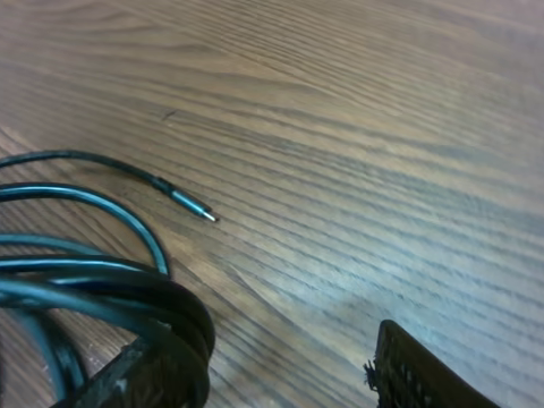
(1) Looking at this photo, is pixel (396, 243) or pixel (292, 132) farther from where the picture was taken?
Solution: pixel (292, 132)
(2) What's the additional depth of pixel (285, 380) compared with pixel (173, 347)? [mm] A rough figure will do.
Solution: 96
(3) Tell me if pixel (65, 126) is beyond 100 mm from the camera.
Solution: Yes.
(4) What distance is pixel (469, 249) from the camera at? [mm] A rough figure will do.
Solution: 183
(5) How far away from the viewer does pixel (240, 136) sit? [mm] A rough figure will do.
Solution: 226
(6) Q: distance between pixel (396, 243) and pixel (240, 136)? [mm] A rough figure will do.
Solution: 111
